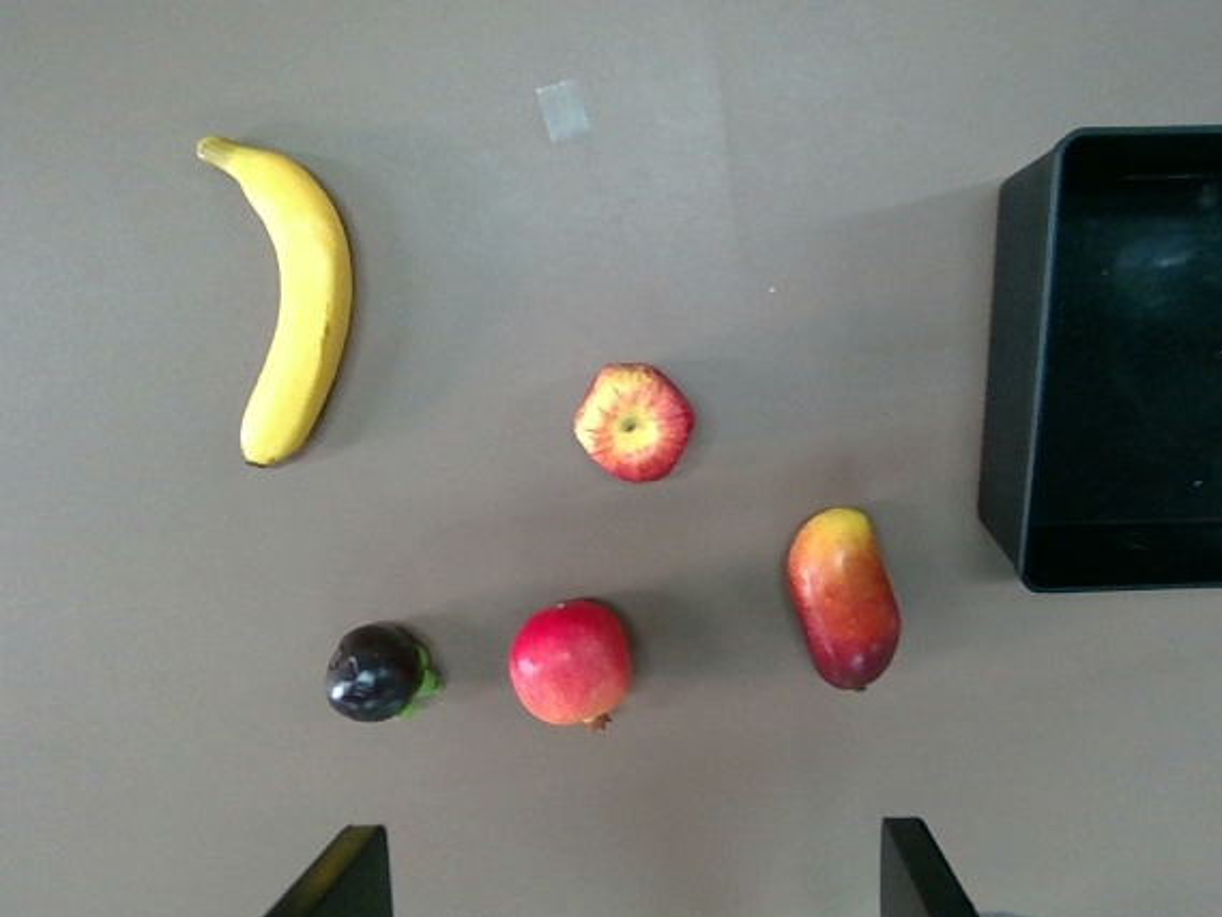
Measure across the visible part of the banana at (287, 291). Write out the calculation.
Real size ≈ 16.6 cm
Opposite edges: (266, 148), (309, 435)
Apparent size = √((309 − 266)² + (435 − 148)²) = 290 px
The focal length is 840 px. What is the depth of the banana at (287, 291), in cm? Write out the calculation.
Depth = focal length × real size ÷ apparent size = 840 × 16.6 ÷ 290 = 48.1 cm
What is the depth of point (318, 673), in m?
0.584
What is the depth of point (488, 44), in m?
0.475
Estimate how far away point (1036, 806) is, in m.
0.622
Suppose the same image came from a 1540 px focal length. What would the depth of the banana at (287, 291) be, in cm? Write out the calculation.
Depth = focal length × real size ÷ apparent size = 1540 × 16.6 ÷ 290 = 88.2 cm
